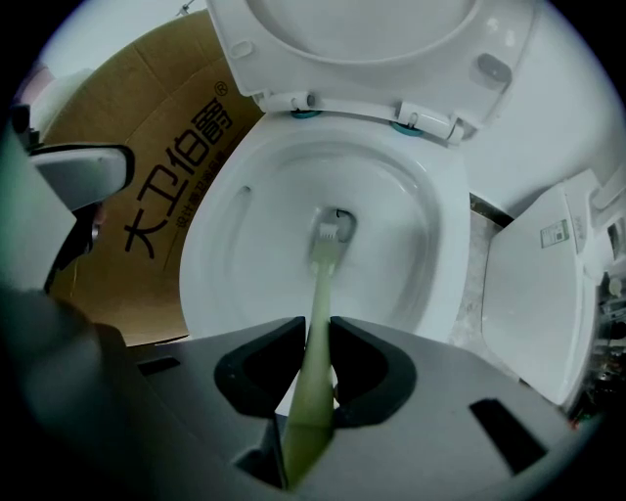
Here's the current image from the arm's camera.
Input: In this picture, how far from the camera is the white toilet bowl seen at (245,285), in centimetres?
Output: approximately 24.8 centimetres
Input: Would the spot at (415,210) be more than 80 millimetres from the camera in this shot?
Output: yes
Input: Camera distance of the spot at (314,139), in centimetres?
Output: approximately 21.1 centimetres
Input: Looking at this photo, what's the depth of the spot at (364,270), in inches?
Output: approximately 11.0 inches
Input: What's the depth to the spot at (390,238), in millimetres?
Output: approximately 254 millimetres
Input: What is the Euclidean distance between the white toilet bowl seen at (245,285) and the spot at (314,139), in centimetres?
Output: approximately 27.7 centimetres
